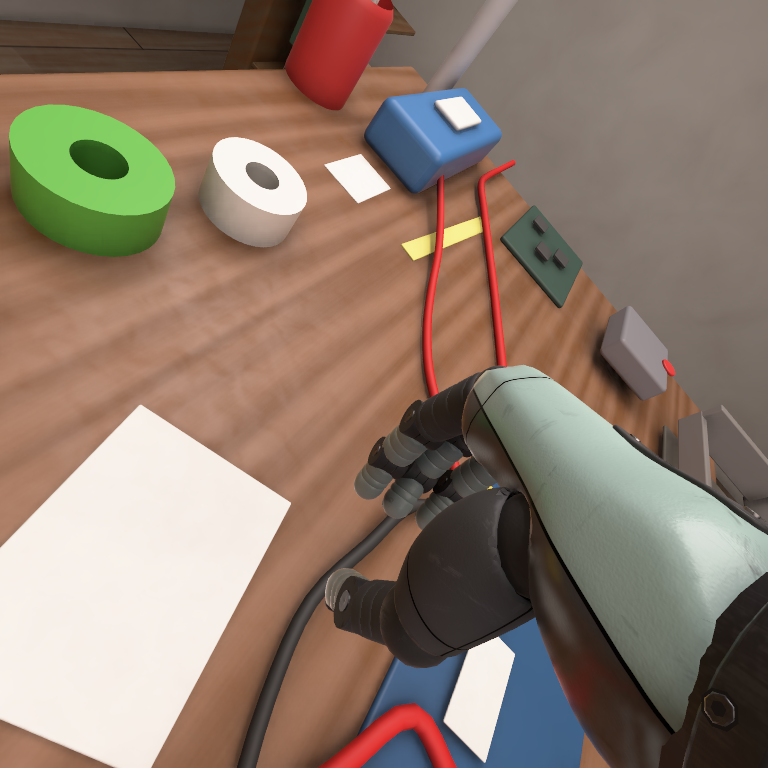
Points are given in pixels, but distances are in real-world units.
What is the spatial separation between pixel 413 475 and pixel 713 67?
8.980ft

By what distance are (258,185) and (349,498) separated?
12.62 inches

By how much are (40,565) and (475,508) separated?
0.284 meters

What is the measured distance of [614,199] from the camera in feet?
7.954

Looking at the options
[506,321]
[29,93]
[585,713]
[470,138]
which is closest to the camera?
[585,713]

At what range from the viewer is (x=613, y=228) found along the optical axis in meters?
2.500

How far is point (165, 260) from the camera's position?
400mm

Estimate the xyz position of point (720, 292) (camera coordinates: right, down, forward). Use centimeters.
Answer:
(184.9, -50.3, 241.6)

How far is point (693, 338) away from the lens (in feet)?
8.529

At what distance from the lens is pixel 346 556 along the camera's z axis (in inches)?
14.29

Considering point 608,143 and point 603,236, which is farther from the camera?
point 603,236

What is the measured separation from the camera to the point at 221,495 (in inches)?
13.14

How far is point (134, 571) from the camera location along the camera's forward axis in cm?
28.2

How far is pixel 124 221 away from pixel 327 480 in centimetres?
26.7

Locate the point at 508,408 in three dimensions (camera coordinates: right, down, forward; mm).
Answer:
(33, 6, 116)

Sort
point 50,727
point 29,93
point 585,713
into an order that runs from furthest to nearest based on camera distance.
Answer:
1. point 29,93
2. point 50,727
3. point 585,713

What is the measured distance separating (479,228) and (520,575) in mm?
801

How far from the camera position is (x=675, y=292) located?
99.18 inches

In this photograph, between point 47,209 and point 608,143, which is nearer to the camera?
point 47,209

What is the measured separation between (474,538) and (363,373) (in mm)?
390

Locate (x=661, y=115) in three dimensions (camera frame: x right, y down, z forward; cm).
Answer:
(135.7, -131.3, 215.0)

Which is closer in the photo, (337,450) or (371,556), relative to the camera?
(371,556)

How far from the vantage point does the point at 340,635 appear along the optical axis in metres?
0.342
